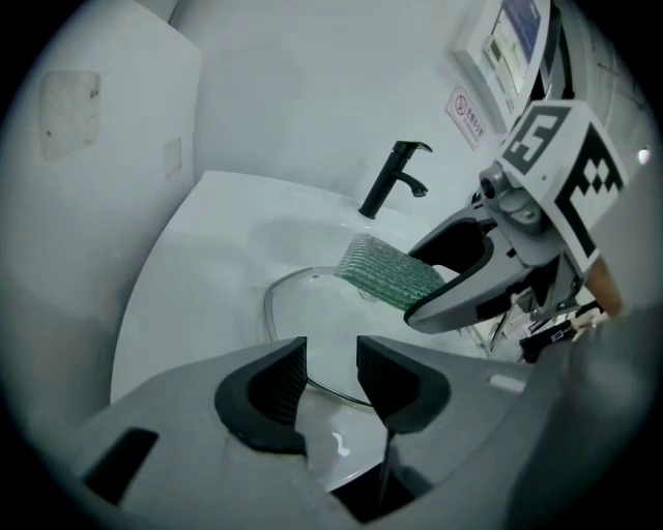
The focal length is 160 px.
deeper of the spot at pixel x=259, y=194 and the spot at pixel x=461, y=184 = the spot at pixel x=461, y=184
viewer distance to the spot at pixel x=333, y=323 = 26.8 centimeters
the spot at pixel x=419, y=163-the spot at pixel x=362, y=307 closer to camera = the spot at pixel x=362, y=307
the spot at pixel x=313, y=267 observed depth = 31.4 centimeters
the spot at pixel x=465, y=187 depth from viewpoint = 51.2 centimeters
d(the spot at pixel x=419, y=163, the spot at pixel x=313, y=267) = 44.4 centimeters
